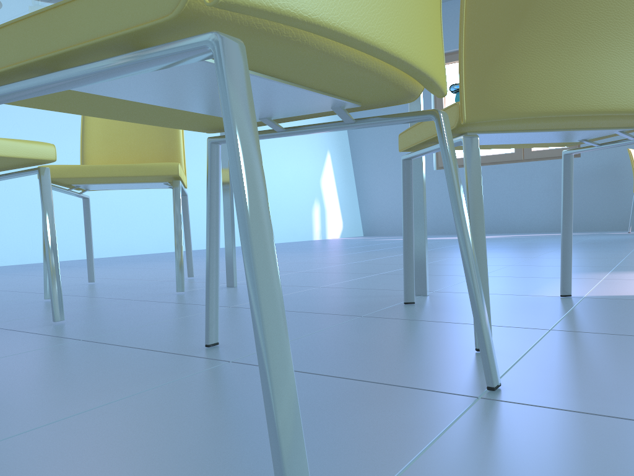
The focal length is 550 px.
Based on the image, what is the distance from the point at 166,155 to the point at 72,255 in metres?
2.04

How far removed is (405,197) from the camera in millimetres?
1198

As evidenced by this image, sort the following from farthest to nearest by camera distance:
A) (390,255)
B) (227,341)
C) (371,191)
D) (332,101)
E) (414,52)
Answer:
(371,191), (390,255), (227,341), (332,101), (414,52)

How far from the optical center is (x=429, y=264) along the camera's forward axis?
223 centimetres

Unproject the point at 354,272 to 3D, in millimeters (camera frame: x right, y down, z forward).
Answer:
(139, 128, 2038)

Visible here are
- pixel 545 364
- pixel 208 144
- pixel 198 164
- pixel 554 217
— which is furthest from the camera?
pixel 554 217

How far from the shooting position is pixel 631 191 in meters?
5.04

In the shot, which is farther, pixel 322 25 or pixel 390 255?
pixel 390 255

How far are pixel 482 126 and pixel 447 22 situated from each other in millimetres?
5610

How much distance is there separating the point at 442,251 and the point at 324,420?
260 cm

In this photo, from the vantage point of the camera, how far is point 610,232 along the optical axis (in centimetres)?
479

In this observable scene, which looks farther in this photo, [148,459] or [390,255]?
[390,255]

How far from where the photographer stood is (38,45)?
0.45 meters

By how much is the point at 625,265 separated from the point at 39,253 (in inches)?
127

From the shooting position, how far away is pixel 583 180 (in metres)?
5.25

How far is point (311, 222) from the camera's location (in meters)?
5.76

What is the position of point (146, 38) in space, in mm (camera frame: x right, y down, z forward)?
(-125, -146, 402)

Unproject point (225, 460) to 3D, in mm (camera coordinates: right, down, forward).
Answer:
(-76, 183, 452)

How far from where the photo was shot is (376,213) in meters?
6.48

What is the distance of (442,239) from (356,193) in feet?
6.77

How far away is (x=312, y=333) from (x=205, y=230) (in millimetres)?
3742

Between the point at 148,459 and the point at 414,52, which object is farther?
the point at 414,52

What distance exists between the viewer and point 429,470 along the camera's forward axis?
42 cm
